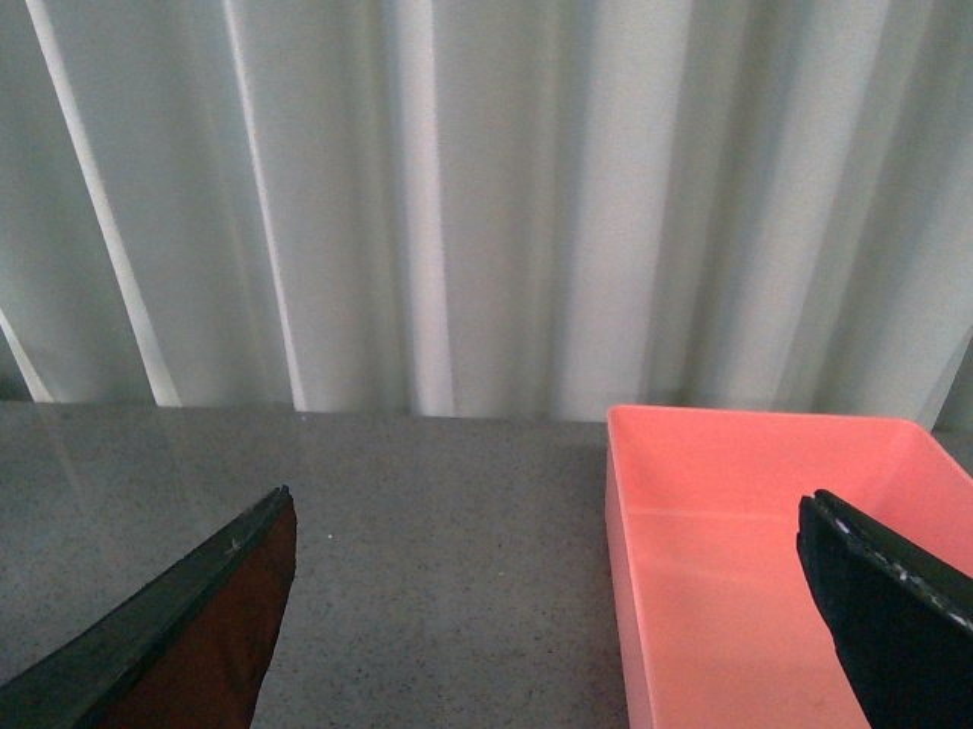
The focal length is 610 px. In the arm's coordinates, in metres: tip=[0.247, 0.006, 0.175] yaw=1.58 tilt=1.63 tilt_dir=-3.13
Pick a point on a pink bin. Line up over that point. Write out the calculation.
Pink bin: at (727, 646)
Where the gripper would land: below the picture
Offset right in the picture ≈ 0.153 m
Offset up in the picture ≈ 0.211 m
Picture right, in the arm's axes = (cos(yaw), sin(yaw)) = (cos(1.58), sin(1.58)) = (-0.009, 1.000)
Picture up, in the arm's axes = (-sin(yaw), cos(yaw)) = (-1.000, -0.009)
Move = offset right * picture right + offset up * picture up = 0.153 * (-0.009, 1.000) + 0.211 * (-1.000, -0.009) = (-0.212, 0.151) m
New position = tip + move = (0.247, 0.006) + (-0.212, 0.151) = (0.035, 0.157) m
Length of the move = sqrt((-0.212)^2 + 0.151^2) = 0.260 m
Lined up before the move (within 0.02 m)? 0.260 >= 0.02, so no
